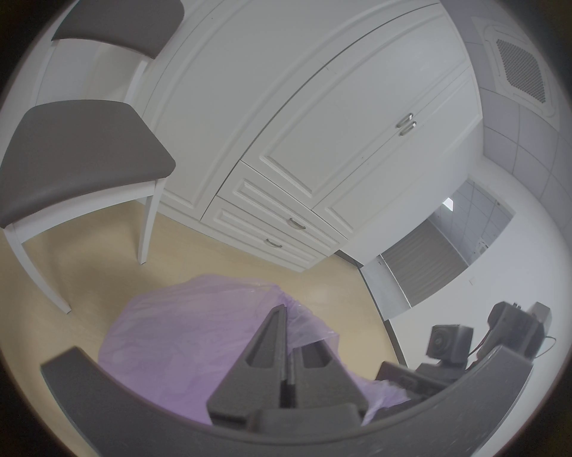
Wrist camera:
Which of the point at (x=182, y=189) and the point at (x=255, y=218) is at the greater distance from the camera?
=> point at (x=255, y=218)
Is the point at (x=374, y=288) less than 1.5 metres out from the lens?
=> No.
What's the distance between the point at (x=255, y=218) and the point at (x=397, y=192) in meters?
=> 0.789
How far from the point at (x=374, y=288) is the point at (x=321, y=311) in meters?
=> 1.982
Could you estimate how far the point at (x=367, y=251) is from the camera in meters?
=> 2.169
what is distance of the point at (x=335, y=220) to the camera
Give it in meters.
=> 0.817
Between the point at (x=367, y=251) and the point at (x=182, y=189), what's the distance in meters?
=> 2.370
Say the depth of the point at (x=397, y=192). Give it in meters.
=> 0.746
